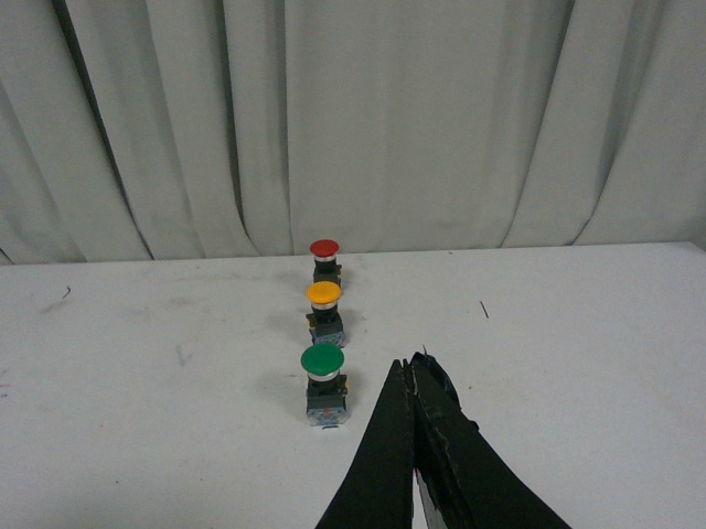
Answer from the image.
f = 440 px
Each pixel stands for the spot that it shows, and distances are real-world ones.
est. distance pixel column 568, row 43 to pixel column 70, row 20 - 59.0 cm.
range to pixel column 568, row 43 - 51.2 cm.
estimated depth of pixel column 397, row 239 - 69.2 cm.
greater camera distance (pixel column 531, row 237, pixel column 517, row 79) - Pixel column 531, row 237.
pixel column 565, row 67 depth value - 52.8 cm.
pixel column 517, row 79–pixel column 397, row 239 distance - 27.6 cm.
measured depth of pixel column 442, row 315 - 55.9 cm.
